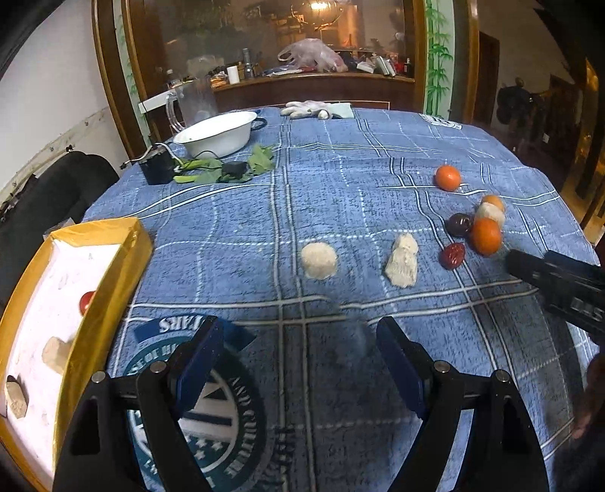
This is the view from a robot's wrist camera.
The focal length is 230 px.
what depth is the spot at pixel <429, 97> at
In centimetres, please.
75.5

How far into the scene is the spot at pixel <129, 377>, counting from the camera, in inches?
2.4

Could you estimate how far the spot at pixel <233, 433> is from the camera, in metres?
0.104

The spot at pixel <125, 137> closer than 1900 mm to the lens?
Yes.

